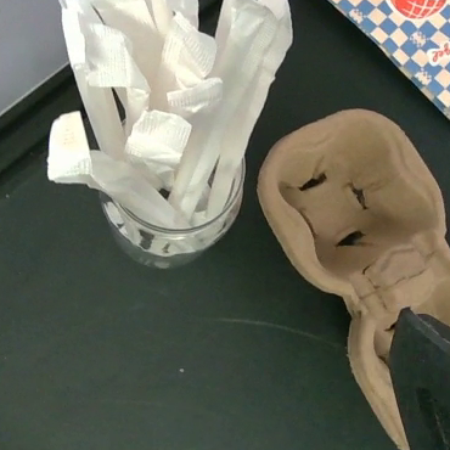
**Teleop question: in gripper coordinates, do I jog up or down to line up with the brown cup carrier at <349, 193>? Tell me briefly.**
Go down.

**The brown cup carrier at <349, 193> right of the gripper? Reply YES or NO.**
YES.

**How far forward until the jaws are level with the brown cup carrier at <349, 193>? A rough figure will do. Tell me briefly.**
Roughly 22 centimetres ahead of the tips.

